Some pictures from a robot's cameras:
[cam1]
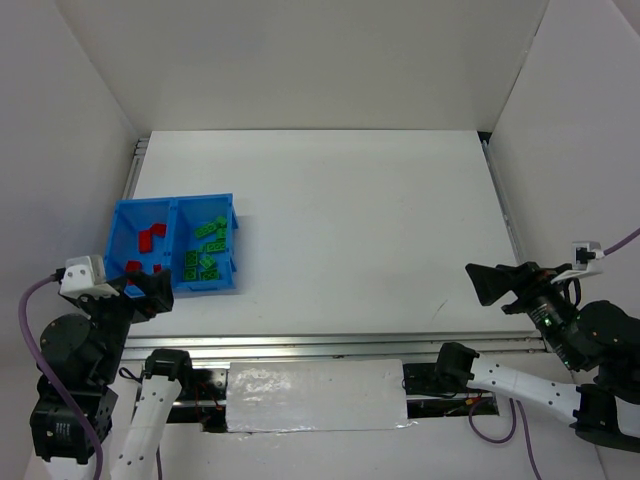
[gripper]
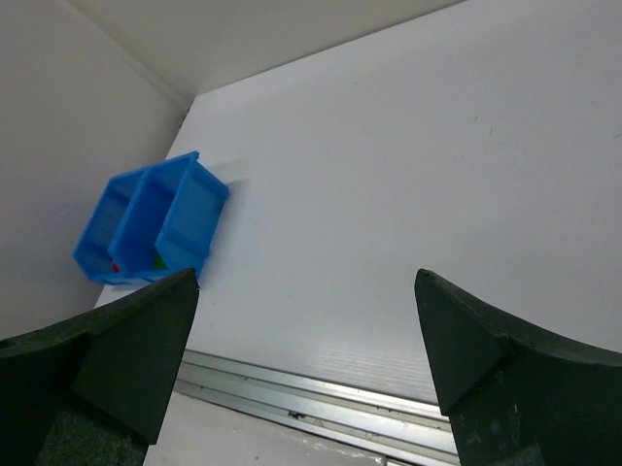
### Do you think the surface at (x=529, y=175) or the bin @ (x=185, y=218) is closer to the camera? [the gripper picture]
The surface at (x=529, y=175).

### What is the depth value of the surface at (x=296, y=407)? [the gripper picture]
0.500m.

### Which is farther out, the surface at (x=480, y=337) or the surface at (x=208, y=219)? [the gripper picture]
The surface at (x=208, y=219).

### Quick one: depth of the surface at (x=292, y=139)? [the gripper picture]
0.777m.

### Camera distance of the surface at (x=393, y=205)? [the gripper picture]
0.568m.

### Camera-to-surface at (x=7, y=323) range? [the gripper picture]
0.784m.

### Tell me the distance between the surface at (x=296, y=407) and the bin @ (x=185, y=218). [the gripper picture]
0.389m.

